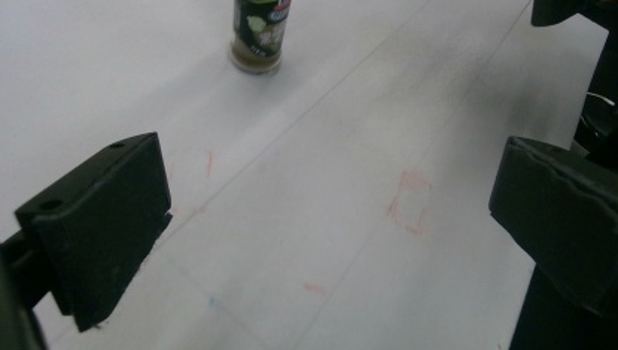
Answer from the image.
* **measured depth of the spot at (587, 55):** 40.1 cm
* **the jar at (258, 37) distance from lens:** 22.0 cm
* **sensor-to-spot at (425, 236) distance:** 22.1 cm
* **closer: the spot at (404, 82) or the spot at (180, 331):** the spot at (180, 331)
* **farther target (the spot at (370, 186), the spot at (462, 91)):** the spot at (462, 91)
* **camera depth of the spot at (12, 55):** 20.8 cm
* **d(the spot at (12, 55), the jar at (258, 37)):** 15.8 cm
